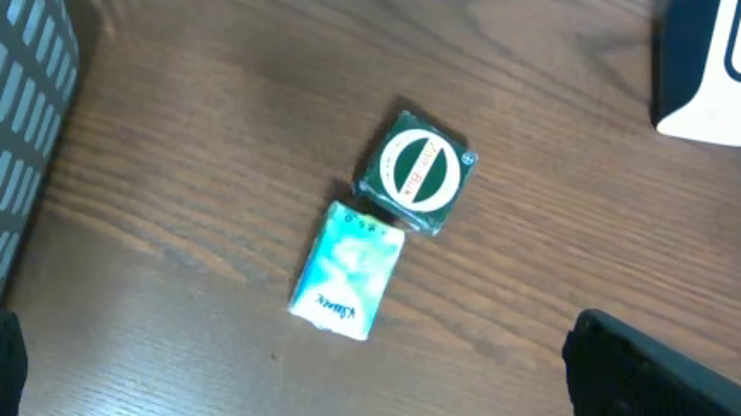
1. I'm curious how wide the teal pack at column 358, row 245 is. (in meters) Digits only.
0.050
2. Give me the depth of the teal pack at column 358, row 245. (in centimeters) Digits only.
35.5
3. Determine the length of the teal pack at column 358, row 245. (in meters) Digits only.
0.076
